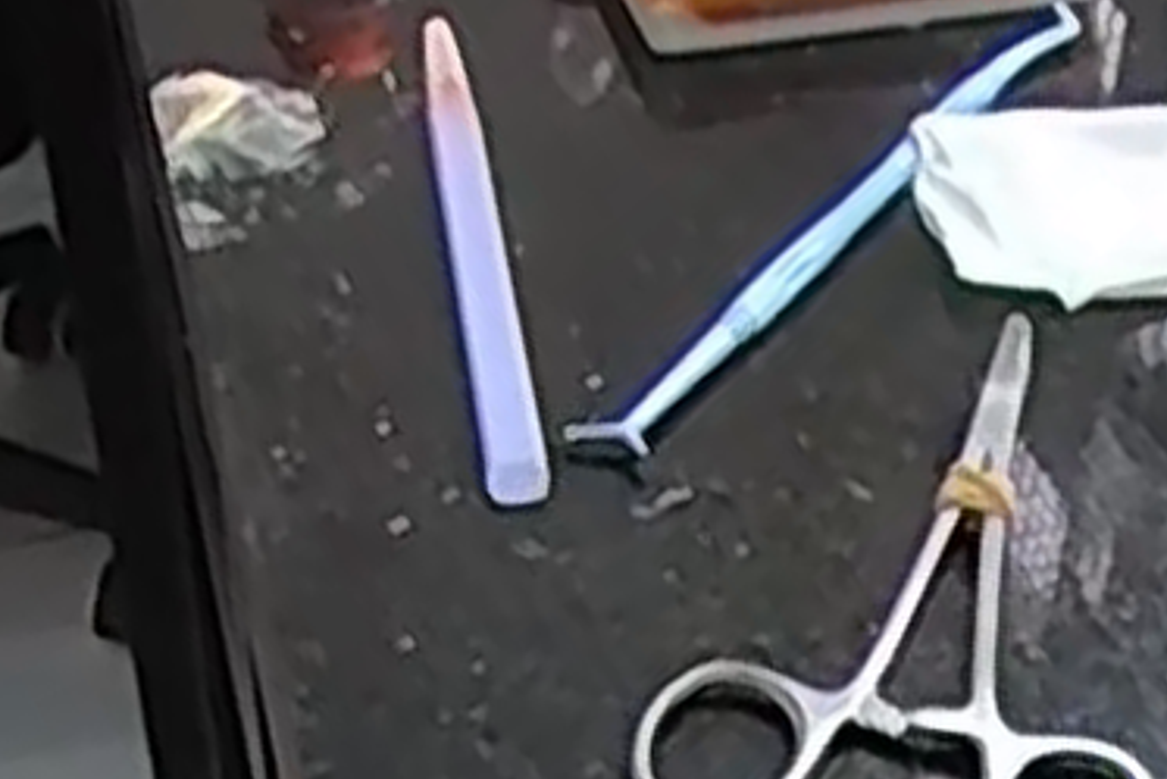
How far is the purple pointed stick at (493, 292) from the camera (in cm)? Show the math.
Opposite edges: (443, 18), (520, 508)
True size ≈ 8.7 cm
Apparent size = √((520 − 443)² + (508 − 18)²) = 496 px
Focal length ≈ 2300 px
Depth = focal length × true size / apparent size = 2300 × 8.7 / 496 = 40.3 cm
